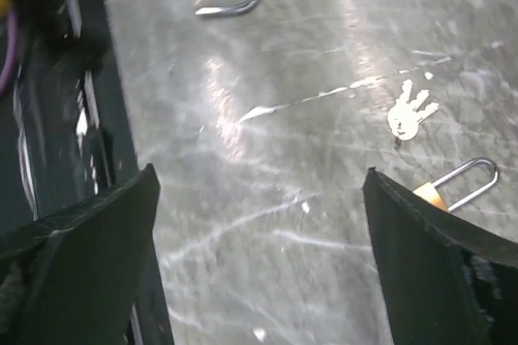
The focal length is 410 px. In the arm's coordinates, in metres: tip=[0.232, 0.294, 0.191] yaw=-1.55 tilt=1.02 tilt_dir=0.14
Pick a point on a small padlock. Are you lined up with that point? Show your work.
Small padlock: at (452, 185)
Where the gripper would land if it went straight down: (313, 184)
Offset right in the picture ≈ 0.105 m
Offset up in the picture ≈ -0.001 m
Picture right, in the arm's axes = (cos(yaw), sin(yaw)) = (cos(-1.55), sin(-1.55)) = (0.021, -1.000)
Picture up, in the arm's axes = (-sin(yaw), cos(yaw)) = (1.000, 0.021)
Move = offset right × picture right + offset up × picture up = 0.105 × (0.021, -1.000) + (-0.001) × (1.000, 0.021) = (0.001, -0.105) m
Goal = tip + move = (0.232, 0.294) + (0.001, -0.105) = (0.233, 0.189) m
Length of the move = √(0.001² + (-0.105)²) = 0.105 m
Lined up (within 0.02 m)? 0.105 ≥ 0.02, so no
